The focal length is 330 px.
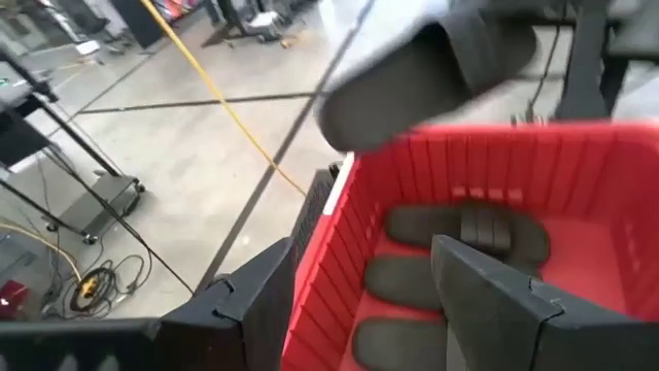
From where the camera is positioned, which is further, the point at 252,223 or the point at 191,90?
the point at 191,90

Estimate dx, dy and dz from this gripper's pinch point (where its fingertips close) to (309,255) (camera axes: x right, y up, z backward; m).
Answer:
(-0.040, -0.069, -0.336)

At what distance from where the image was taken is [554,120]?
596 mm

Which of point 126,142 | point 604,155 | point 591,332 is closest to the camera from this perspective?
point 591,332

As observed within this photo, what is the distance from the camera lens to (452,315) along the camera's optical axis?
92 mm

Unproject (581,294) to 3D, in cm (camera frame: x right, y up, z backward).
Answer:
(36.7, -15.5, -48.6)

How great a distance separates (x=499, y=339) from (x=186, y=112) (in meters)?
3.760

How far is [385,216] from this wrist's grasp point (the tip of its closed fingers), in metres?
0.543

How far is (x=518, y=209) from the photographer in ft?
1.918

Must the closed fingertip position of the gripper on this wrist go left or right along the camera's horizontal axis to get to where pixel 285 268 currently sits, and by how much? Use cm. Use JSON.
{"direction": "left", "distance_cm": 2.3}

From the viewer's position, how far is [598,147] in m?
0.463

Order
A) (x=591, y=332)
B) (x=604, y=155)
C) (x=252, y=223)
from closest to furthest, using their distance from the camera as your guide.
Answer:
(x=591, y=332) → (x=604, y=155) → (x=252, y=223)

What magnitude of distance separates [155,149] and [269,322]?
11.211 ft

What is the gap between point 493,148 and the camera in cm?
51.9

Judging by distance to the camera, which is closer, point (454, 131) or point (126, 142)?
point (454, 131)

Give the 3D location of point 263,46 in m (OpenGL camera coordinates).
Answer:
(-0.846, 1.741, -4.073)

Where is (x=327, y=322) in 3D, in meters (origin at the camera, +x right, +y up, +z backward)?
(-0.006, -0.189, -0.473)

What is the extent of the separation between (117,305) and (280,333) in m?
2.259

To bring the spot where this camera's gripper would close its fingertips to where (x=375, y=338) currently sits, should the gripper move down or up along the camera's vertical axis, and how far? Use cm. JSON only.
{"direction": "down", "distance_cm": 21.1}

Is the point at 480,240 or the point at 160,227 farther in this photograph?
the point at 160,227

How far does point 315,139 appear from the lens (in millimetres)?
2486

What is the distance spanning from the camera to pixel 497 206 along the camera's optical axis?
58.2 centimetres

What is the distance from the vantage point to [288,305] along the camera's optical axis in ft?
0.315

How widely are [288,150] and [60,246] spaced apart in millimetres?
1778

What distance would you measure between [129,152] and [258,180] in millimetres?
1711

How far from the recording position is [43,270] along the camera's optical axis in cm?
217.1

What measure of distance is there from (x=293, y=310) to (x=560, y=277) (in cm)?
40.9
